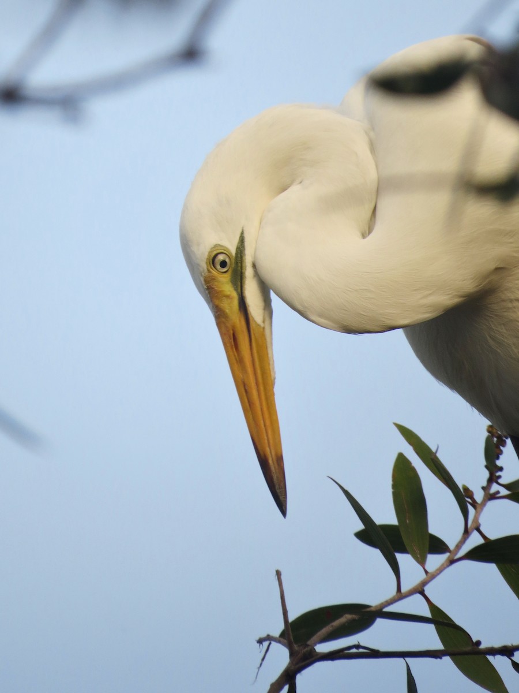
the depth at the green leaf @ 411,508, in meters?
Somewhere near 0.590 meters.
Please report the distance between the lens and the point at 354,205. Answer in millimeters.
About 622 millimeters from the camera.
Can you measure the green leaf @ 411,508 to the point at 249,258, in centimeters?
15.6 centimeters
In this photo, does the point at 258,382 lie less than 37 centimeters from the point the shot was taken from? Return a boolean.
false
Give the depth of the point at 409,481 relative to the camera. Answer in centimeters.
I'd estimate 59.8 centimeters.
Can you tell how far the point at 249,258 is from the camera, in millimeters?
The point at 249,258 sits about 626 millimeters away.
